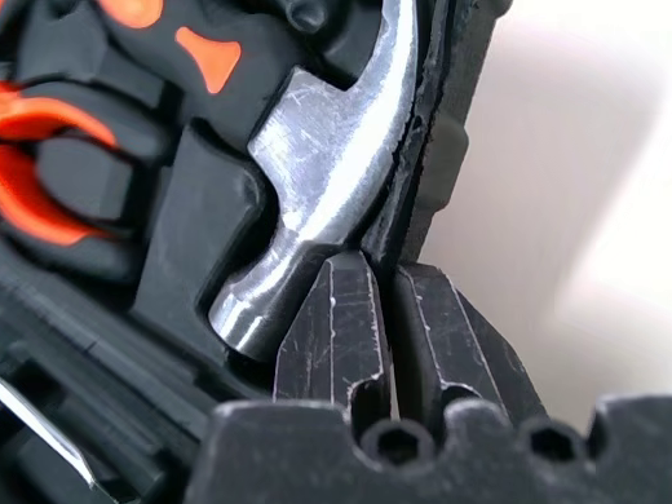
[request] Which is closer to the camera if you compare pixel (97, 80) and the hammer near (321, 142)? Return JSON.
[reply] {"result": "hammer near (321, 142)"}
[request] Say which is more distant from the camera: pixel (556, 226) or pixel (160, 366). Return JSON.
[reply] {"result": "pixel (556, 226)"}
[request] distance camera pixel (370, 279)
I need it in cm. Return JSON.
[reply] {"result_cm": 7.7}
[request] How far is pixel (317, 113) from where the picture was taken in cm? Return JSON.
[reply] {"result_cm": 9.5}
[request] I need to know which of pixel (132, 87) and pixel (487, 20) is farther from the camera. Return JSON.
[reply] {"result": "pixel (132, 87)"}
[request] Give the 3D distance separating the hammer near (321, 142) and pixel (97, 80). I need it in cm. Return JSON.
[reply] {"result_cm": 8.6}
